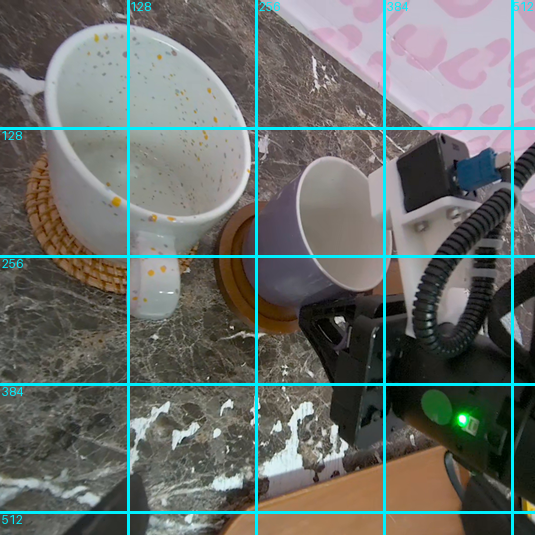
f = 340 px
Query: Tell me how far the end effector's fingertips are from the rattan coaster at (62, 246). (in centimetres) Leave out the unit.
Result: 20.2
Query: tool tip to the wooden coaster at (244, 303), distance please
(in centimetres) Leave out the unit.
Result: 18.3
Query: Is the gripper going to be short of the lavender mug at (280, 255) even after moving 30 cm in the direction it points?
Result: no
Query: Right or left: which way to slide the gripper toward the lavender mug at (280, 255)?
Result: left
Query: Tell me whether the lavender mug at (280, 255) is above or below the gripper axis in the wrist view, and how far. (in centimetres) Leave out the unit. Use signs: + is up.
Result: 1.3
